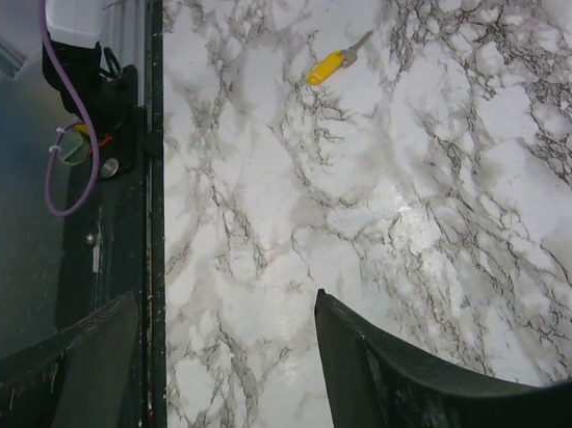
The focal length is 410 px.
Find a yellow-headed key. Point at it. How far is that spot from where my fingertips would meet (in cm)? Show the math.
Where the fingertips would meet: at (225, 305), depth ≈ 14.9 cm
Yellow-headed key: at (335, 59), depth ≈ 45.9 cm
Forward = object depth - fingertip depth = 45.9 - 14.9 = 31.0 cm
Right of the fingertips ≈ 11.2 cm
Down from the fingertips ≈ -23.7 cm
Total distance = sqrt(forward^2 + right^2 + down^2) = sqrt(31.0^2 + 11.2^2 + (-23.7)^2) = 40.6 cm
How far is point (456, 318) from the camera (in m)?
0.315
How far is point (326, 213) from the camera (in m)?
0.395
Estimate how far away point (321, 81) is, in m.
0.458
